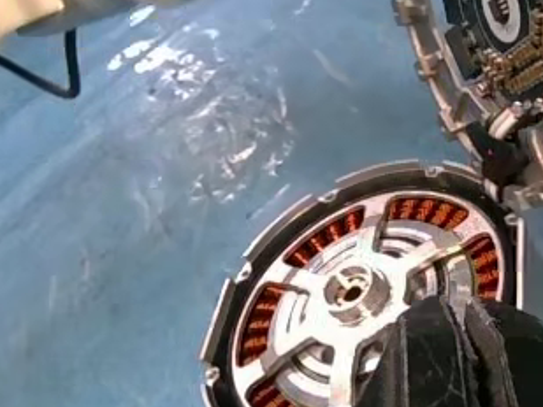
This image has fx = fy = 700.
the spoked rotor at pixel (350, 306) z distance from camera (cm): 16.9
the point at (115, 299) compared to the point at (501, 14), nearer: point at (501, 14)
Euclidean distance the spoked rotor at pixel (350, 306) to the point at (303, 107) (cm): 17.7
